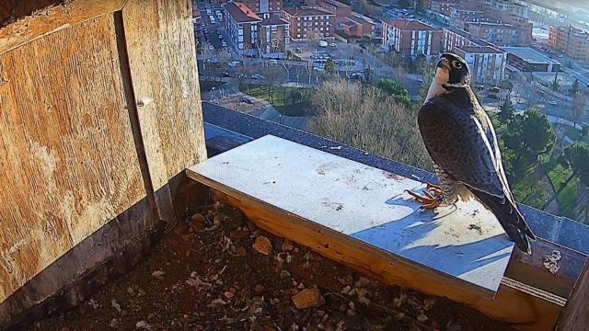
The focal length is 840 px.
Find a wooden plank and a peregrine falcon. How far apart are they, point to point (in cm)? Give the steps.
Wooden plank: at (368, 211), depth ≈ 182.8 cm
Peregrine falcon: at (465, 151), depth ≈ 174.7 cm
Offset across the image ≈ 23.2 cm
Depth offset = 182.8 - 174.7 = 8.1 cm
Distance = √(offset across the image² + depth offset²) = √(23.2² + 8.1²) = 24.6 cm
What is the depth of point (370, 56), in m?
1.926
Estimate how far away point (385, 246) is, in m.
1.714
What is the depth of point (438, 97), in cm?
178.1
